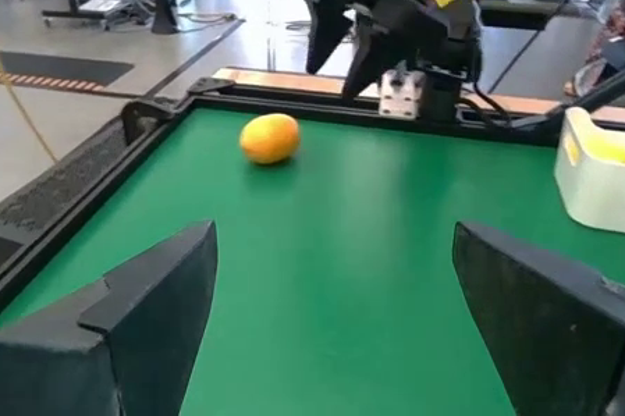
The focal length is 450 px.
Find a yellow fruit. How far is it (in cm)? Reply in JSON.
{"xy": [269, 137], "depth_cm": 54.0}
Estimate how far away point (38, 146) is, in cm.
224.7
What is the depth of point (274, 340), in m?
0.348
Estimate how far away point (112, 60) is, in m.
3.301
